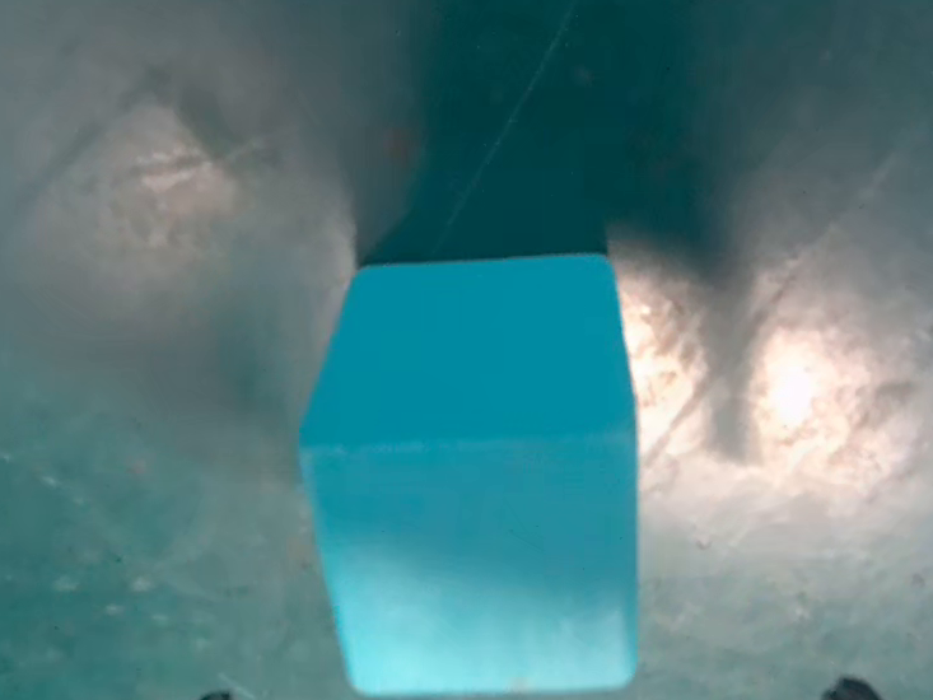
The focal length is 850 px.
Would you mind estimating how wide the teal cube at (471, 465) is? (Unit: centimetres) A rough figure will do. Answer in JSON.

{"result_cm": 3}

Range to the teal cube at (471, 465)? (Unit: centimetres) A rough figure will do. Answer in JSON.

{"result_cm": 7}

